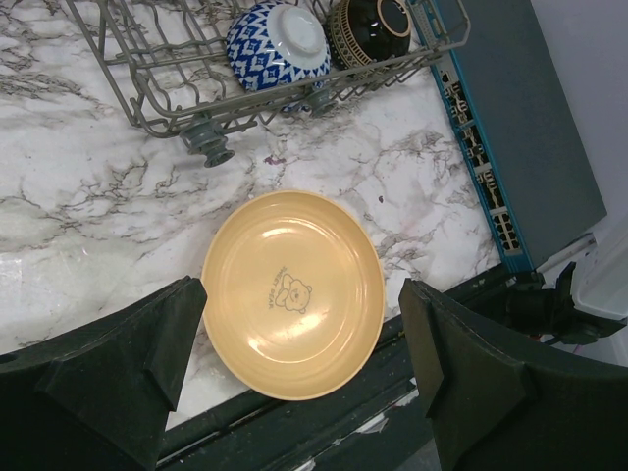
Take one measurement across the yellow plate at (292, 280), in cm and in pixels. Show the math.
True size ≈ 19.7 cm
Edges: (293, 191), (293, 399)
Size in pixels = 399 - 191 = 208 px
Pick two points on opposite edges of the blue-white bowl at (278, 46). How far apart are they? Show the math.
True size ≈ 9.9 cm
Edges: (228, 53), (322, 31)
Size in pixels = √((322 - 228)² + (53 - 31)²) = 97 px
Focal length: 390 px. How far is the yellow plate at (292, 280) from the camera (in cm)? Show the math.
Distance = focal length · true size / size in pixels = 390 · 19.7 / 208 = 36.9 cm
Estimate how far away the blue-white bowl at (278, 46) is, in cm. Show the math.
Distance = focal length · true size / size in pixels = 390 · 9.9 / 97 = 39.8 cm
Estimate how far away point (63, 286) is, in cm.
29.4
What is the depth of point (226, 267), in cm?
35.3
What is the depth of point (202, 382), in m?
0.335
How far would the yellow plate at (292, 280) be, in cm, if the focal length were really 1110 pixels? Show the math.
Distance = focal length · true size / size in pixels = 1110 · 19.7 / 208 = 105.1 cm
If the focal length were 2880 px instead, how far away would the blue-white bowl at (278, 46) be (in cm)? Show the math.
Distance = focal length · true size / size in pixels = 2880 · 9.9 / 97 = 293.9 cm
